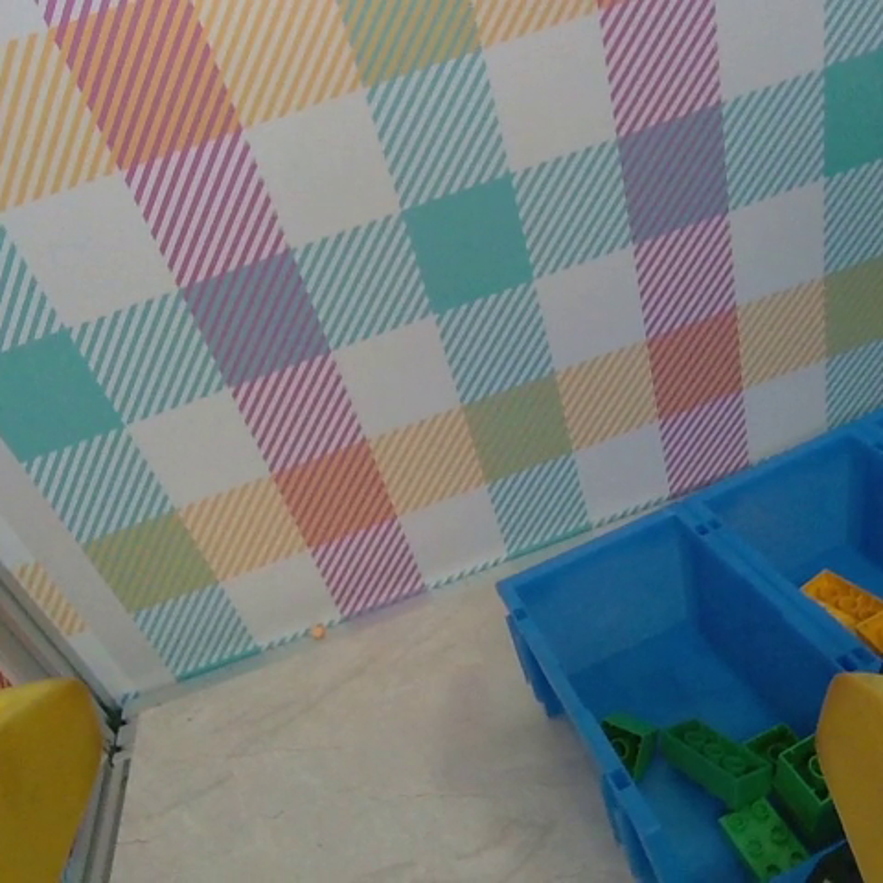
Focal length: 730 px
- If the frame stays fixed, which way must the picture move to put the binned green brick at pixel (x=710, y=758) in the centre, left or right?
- Left.
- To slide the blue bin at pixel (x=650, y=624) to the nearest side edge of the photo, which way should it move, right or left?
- Right.
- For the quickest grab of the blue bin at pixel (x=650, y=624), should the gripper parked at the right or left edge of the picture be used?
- Right.
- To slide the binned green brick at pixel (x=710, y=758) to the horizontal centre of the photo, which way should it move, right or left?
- Left.
